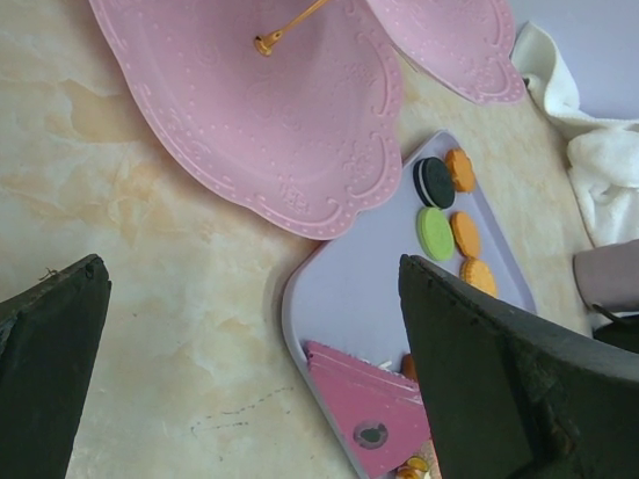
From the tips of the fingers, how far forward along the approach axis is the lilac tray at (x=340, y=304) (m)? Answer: 0.069
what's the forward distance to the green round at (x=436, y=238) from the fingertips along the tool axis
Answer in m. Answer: 0.155
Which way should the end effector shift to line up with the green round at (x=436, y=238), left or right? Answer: right
